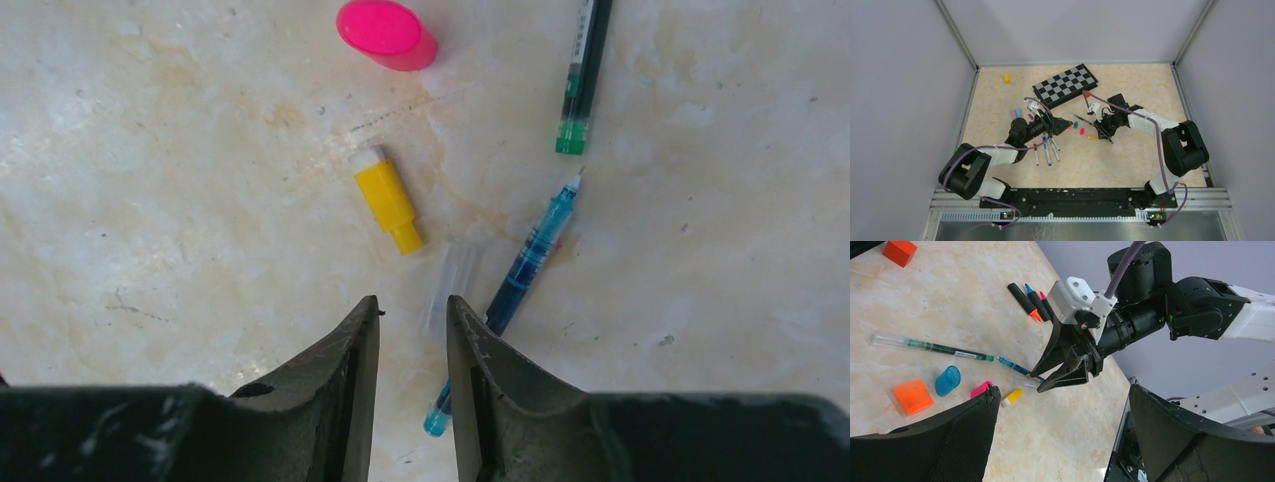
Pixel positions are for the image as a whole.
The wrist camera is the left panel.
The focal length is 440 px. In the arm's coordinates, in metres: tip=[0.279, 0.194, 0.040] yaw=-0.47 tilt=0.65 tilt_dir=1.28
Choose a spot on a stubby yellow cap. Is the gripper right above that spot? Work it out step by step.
Stubby yellow cap: pixel (388, 207)
Going straight down, the gripper lands at: (423, 280)
Offset right in the image: about -0.011 m
Offset up in the image: about 0.031 m
Image right, in the arm's axes = (cos(yaw), sin(yaw)) = (cos(-0.47), sin(-0.47)) = (0.892, -0.453)
Image up, in the arm's axes = (-sin(yaw), cos(yaw)) = (0.453, 0.892)
Move = offset right * image right + offset up * image up = -0.011 * (0.892, -0.453) + 0.031 * (0.453, 0.892) = (0.004, 0.033) m
Target = tip + move = (0.279, 0.194) + (0.004, 0.033) = (0.283, 0.227) m
Distance to move = sqrt(0.004^2 + 0.033^2) = 0.033 m
Lined up (within 0.02 m)? 0.033 >= 0.02, so no
